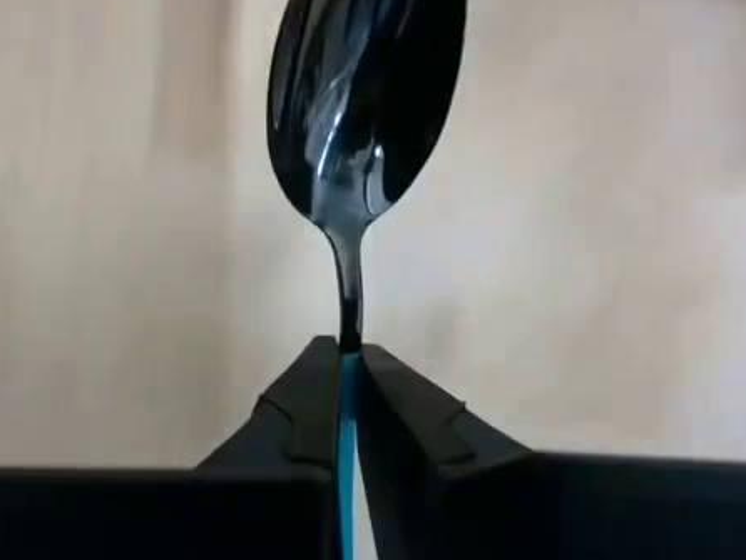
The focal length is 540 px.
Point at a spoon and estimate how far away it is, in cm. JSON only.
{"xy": [367, 57], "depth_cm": 8.9}
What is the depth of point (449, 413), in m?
0.072
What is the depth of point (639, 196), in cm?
19.1
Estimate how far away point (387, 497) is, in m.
0.074
